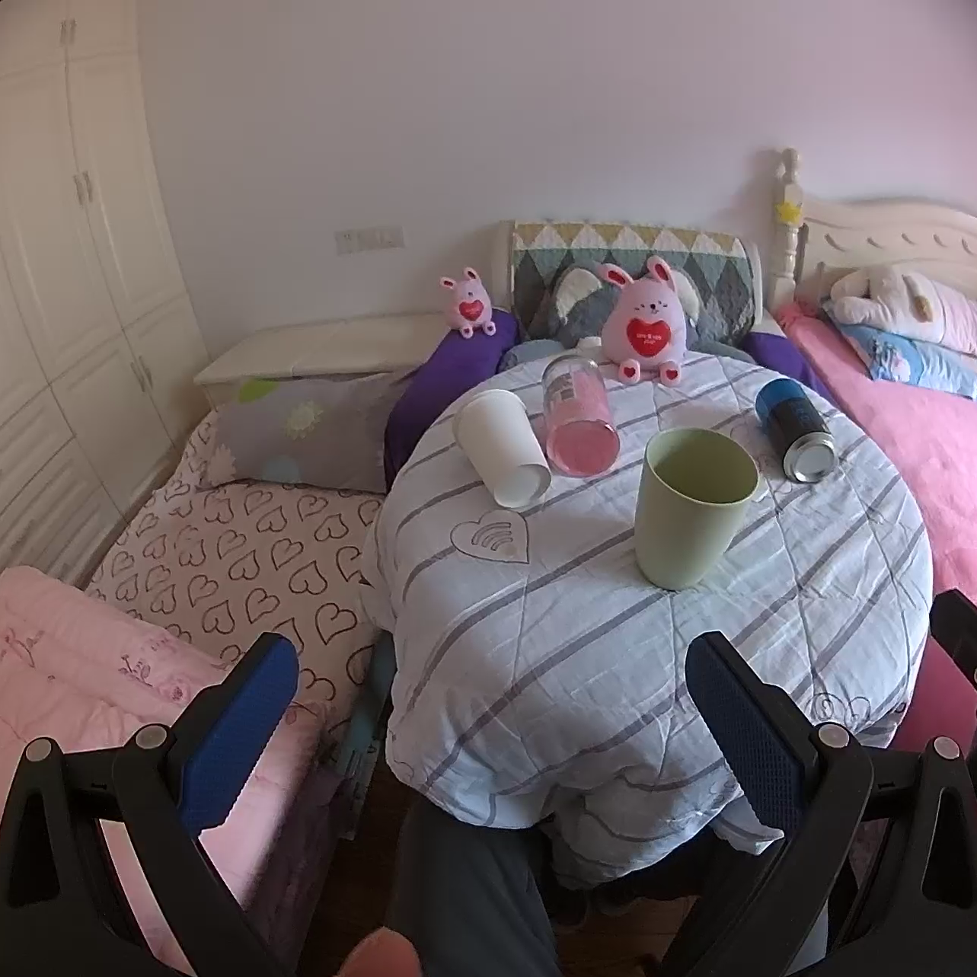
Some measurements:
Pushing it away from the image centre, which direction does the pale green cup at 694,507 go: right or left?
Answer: right
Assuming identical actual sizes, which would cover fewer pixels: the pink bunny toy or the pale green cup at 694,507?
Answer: the pink bunny toy
